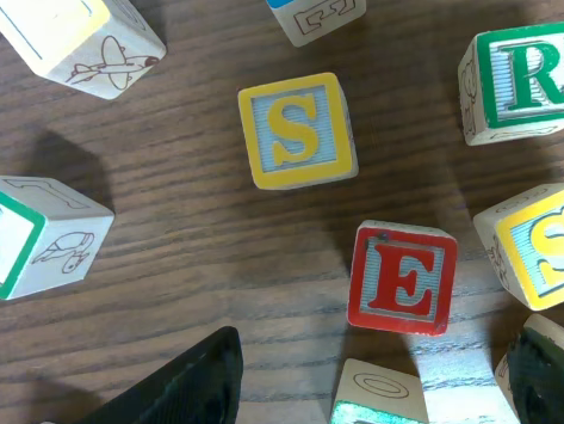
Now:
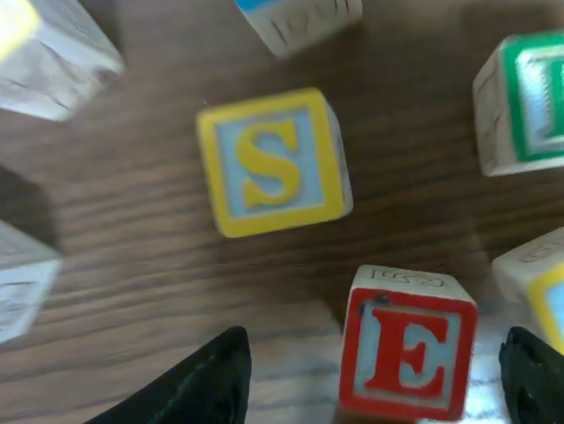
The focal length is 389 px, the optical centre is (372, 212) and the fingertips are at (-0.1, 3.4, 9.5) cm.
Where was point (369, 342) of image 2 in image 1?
[372, 270]
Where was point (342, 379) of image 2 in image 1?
[351, 301]
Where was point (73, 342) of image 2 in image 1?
[123, 286]
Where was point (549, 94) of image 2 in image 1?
[512, 76]
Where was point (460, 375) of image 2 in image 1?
[444, 296]
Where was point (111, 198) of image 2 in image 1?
[157, 165]
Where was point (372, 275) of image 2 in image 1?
[374, 223]
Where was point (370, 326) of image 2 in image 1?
[373, 258]
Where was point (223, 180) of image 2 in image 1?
[257, 142]
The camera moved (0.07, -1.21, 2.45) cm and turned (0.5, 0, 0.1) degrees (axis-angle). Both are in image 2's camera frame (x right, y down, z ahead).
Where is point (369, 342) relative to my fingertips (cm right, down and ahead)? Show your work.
Same point in image 1: (372, 270)
Lens distortion: small
Corrected for the turn = (372, 270) rotated by (-0.5, 0, -0.1) degrees = (372, 273)
Shift in y = 273 - 342 = -69 px
Pixels from centre = 273 - 212 = 61 px
Depth = (focal length · move down - pixels from centre · move ahead) / shift = (389 · (-1.21) - 61 · 2.45) / (-69) = (-470.69 - 149.45) / (-69) = -620.14 / (-69) = 9.0 cm
Right of the camera = (x - centre x) · depth / focal length = (369 - 372) · 9.0 / 389 = -0.1 cm
Down from the camera = (y - centre y) · depth / focal length = (342 - 212) · 9.0 / 389 = 3.0 cm
From the fingertips = (right, down, depth) - fingertips = (-0.1, 3.0, 9.0) - (-0.1, 3.4, 9.5) = (0.0, -0.4, -0.5) cm
Between the fingers? yes
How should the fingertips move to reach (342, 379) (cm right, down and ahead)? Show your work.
Same point in image 1: (351, 301)
Lens distortion: small
Corrected for the turn = (351, 301) rotated by (-0.5, 0, -0.1) degrees = (351, 305)
Shift in y = 305 - 379 = -74 px
Pixels from centre = 305 - 212 = 93 px
Depth = (focal length · move down - pixels from centre · move ahead) / shift = (389 · (-1.21) - 93 · 2.45) / (-74) = (-470.69 - 227.85) / (-74) = -698.54 / (-74) = 9.4 cm
Right of the camera = (x - centre x) · depth / focal length = (342 - 372) · 9.4 / 389 = -0.7 cm
Down from the camera = (y - centre y) · depth / focal length = (379 - 212) · 9.4 / 389 = 4.0 cm
From the fingertips = (right, down, depth) - fingertips = (-0.7, 4.0, 9.4) - (-0.1, 3.4, 9.5) = (-0.6, 0.6, -0.1) cm
Between the fingers? yes
